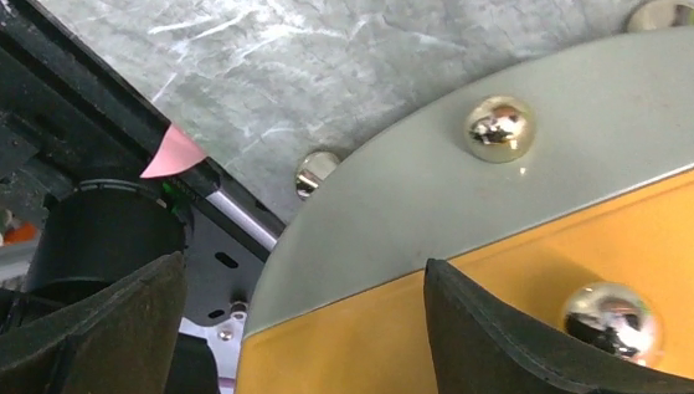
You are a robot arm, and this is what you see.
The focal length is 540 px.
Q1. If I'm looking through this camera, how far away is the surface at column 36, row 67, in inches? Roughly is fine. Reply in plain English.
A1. The z-distance from the camera to the surface at column 36, row 67 is 8 inches.

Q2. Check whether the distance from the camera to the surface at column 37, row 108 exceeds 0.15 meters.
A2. yes

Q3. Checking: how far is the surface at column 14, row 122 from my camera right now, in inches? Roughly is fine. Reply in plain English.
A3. In camera coordinates, the surface at column 14, row 122 has a depth of 8 inches.

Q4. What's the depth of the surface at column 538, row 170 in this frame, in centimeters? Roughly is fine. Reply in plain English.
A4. The camera sees the surface at column 538, row 170 at a depth of 18 centimeters.

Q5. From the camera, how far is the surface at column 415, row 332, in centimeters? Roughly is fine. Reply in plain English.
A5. From where the picture was taken, the surface at column 415, row 332 is about 16 centimeters away.

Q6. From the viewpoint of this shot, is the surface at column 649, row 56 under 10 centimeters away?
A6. no

